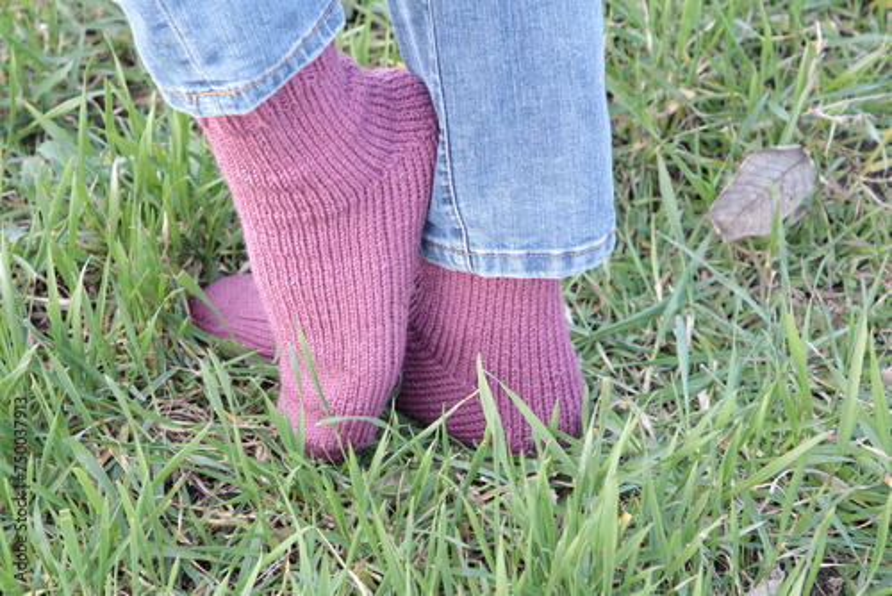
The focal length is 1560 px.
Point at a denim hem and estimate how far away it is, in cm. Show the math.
Location: (521, 261)
Opposite edges: (425, 259), (612, 250)
Apparent size = sqrt((612 - 425)^2 + (259 - 250)^2) = 187 px
Real size ≈ 11.7 cm
Distance from the camera = focal length * real size / apparent size = 1560 * 11.7 / 187 = 97.6 cm
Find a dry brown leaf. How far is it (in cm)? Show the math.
Location: (762, 191)
Opposite edges: (718, 231), (807, 154)
Apparent size = sqrt((807 - 718)^2 + (231 - 154)^2) = 118 px
Real size ≈ 9.2 cm
Distance from the camera = focal length * real size / apparent size = 1560 * 9.2 / 118 = 121.6 cm
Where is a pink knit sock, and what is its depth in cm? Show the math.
Location: (332, 232)
Opposite edges: (332, 47), (336, 457)
Apparent size = sqrt((336 - 332)^2 + (457 - 47)^2) = 410 px
Real size ≈ 25.9 cm
Distance from the camera = focal length * real size / apparent size = 1560 * 25.9 / 410 = 98.5 cm
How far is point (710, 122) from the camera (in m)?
1.311
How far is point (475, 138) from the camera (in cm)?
93.9
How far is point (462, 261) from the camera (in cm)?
98.6
